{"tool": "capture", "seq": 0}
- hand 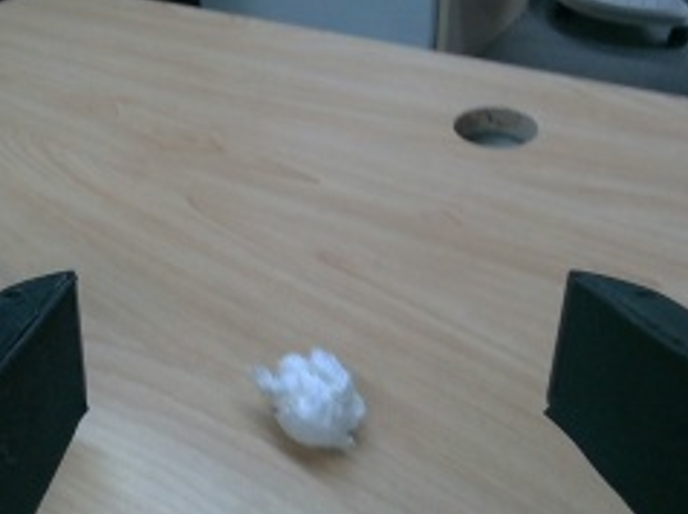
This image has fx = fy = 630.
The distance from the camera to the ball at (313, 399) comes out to 22 cm.
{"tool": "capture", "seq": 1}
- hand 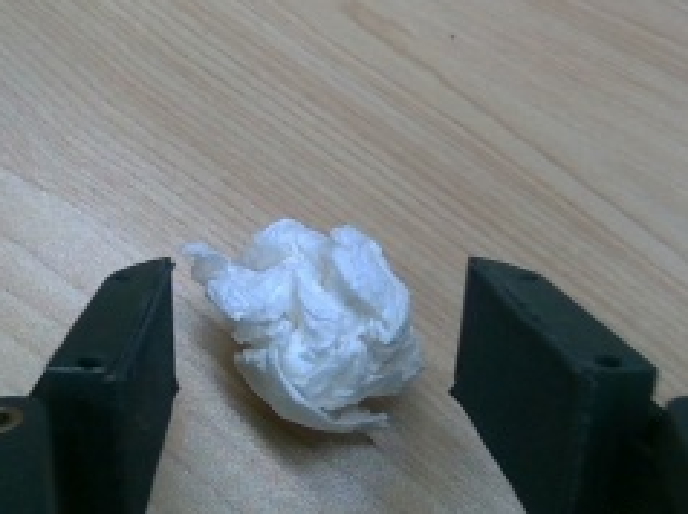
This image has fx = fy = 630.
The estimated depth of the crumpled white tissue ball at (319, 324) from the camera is 10 cm.
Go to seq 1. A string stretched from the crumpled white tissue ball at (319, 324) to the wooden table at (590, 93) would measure 11 cm.
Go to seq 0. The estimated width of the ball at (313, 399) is 3 cm.
